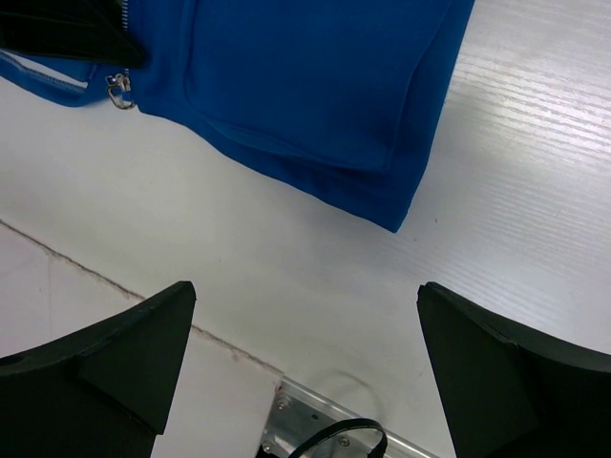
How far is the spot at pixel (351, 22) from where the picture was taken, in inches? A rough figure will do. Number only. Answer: 8
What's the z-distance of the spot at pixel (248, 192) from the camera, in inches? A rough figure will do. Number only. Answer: 12
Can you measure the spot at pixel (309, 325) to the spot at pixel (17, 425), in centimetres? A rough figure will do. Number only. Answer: 27
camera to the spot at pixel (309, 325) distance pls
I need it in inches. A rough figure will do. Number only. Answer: 12
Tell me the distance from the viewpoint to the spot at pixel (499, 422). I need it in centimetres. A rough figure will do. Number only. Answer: 9
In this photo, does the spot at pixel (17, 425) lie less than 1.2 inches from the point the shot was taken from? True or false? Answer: false
